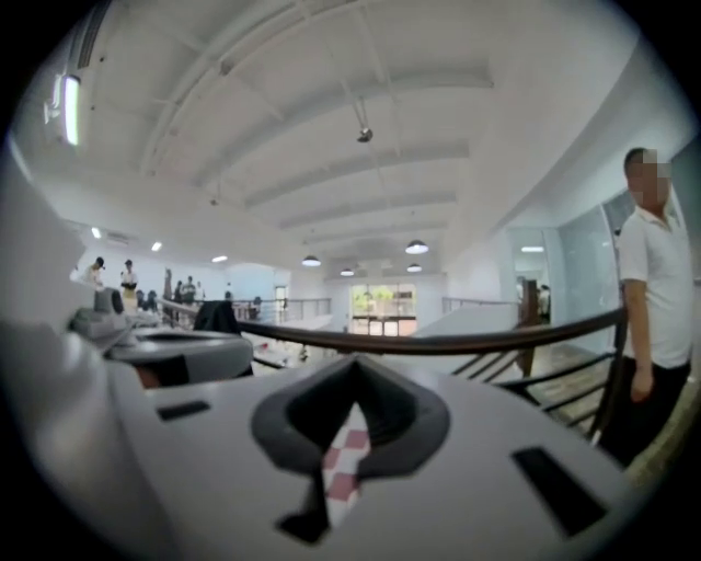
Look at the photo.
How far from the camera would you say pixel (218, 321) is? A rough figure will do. ~0.64 m
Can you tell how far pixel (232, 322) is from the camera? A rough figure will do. ~0.69 m
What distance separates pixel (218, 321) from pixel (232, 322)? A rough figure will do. ~0.07 m
